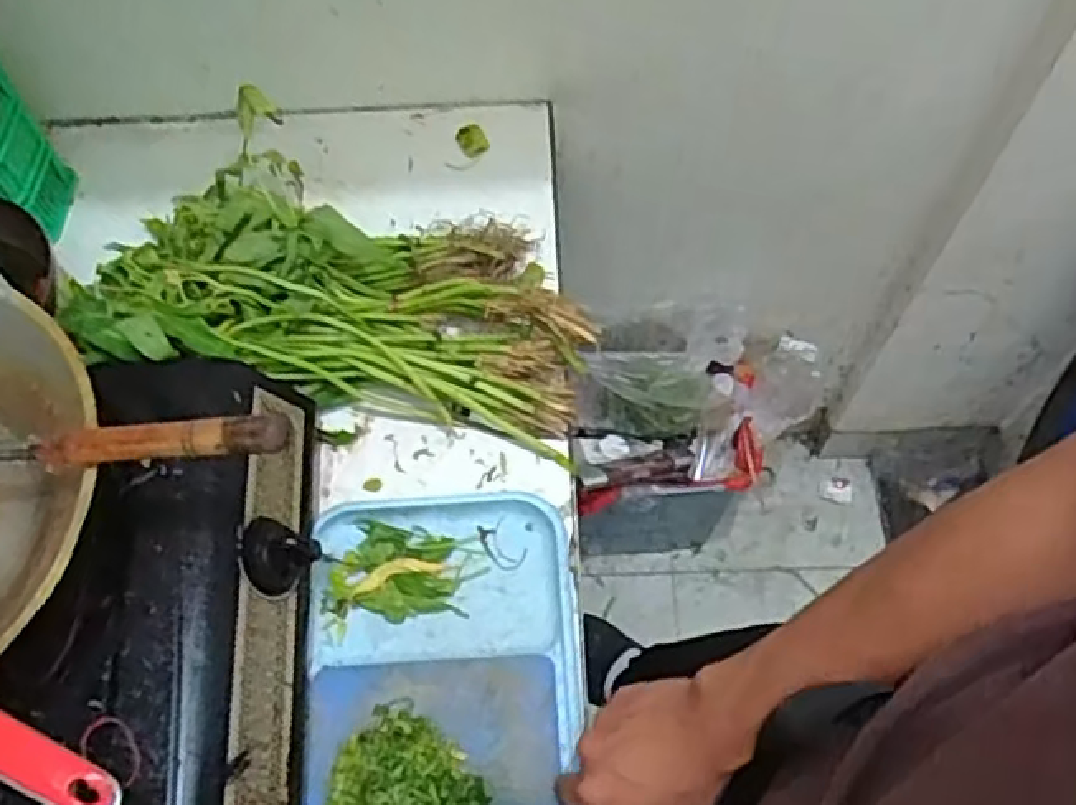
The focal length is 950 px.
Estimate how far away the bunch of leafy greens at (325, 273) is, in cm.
77.4
